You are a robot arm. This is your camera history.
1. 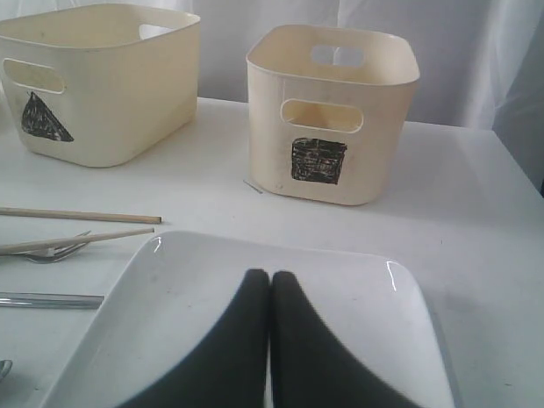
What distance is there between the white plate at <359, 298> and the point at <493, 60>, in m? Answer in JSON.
{"value_m": 0.585}

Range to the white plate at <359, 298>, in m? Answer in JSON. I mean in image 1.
{"value_m": 0.367}

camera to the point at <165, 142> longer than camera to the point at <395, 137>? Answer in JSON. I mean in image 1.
{"value": true}

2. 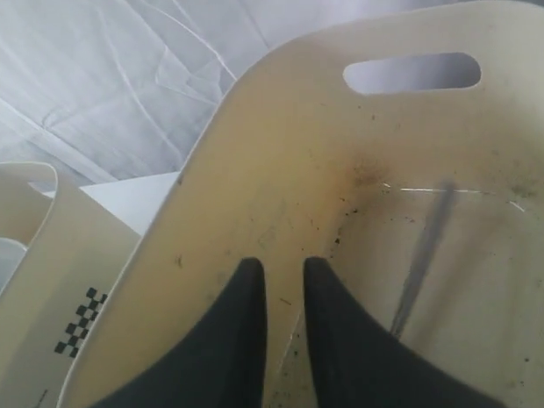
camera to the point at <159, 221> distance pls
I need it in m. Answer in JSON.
{"value_m": 0.209}

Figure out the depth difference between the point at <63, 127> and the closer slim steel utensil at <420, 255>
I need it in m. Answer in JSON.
{"value_m": 0.267}

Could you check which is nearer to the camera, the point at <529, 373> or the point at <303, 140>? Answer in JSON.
{"value": "point at <529, 373>"}

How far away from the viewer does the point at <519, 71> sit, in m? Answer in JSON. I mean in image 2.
{"value_m": 0.212}

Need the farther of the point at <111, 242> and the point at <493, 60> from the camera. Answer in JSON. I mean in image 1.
{"value": "point at <493, 60>"}

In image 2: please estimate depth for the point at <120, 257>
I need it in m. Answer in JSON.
{"value_m": 0.340}

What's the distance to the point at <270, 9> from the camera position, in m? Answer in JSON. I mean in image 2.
{"value_m": 0.368}

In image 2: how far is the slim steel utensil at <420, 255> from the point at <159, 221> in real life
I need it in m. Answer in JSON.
{"value_m": 0.183}

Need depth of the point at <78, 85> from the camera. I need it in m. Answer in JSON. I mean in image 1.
{"value_m": 0.450}

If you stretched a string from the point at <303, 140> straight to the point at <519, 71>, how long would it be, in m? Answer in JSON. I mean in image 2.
{"value_m": 0.135}

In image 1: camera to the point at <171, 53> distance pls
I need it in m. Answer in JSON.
{"value_m": 0.547}

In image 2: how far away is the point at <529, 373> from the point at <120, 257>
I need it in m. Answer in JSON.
{"value_m": 0.281}

